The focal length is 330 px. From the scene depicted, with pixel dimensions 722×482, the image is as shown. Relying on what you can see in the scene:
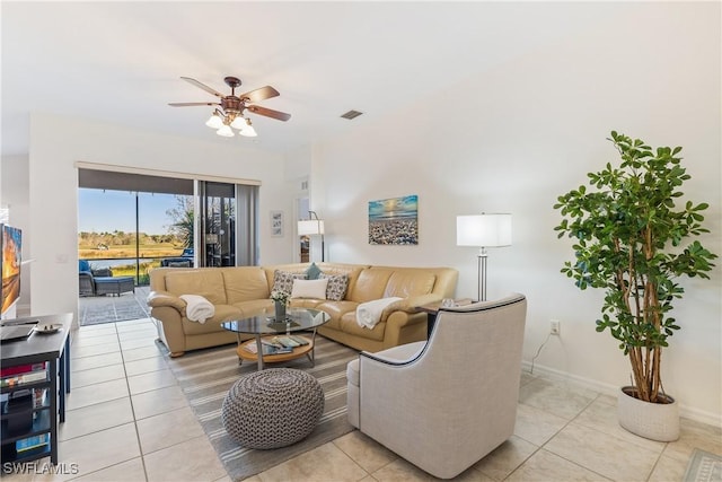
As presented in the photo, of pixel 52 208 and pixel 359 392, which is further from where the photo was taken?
pixel 52 208

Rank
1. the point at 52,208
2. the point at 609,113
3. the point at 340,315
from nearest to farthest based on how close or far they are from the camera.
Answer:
the point at 609,113
the point at 340,315
the point at 52,208

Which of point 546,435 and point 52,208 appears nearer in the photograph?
point 546,435

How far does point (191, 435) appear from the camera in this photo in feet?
6.64

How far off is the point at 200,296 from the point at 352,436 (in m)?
2.59

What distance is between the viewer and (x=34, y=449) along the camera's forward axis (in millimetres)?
1719

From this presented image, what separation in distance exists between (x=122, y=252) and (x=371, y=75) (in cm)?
727

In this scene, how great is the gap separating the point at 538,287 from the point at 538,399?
3.04 ft

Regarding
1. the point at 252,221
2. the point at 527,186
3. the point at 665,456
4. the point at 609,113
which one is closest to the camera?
the point at 665,456

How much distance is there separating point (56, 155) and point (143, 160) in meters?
0.97

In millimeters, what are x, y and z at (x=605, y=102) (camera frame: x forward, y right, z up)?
(2559, 1879, 1067)

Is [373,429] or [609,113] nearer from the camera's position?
[373,429]

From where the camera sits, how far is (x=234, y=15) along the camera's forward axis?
95.5 inches

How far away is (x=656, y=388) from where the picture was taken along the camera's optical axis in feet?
6.73

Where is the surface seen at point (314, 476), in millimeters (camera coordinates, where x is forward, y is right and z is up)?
(1662, -234, -1178)

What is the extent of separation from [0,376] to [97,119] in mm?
4144

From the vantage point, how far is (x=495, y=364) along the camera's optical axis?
5.34ft

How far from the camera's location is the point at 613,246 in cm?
212

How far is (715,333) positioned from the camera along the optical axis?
2.12 meters

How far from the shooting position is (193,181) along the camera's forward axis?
227 inches

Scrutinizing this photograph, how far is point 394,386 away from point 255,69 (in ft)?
9.92

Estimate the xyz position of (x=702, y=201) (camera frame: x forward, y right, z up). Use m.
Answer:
(2.15, 2.20, 0.25)

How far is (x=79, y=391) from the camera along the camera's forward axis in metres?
2.61
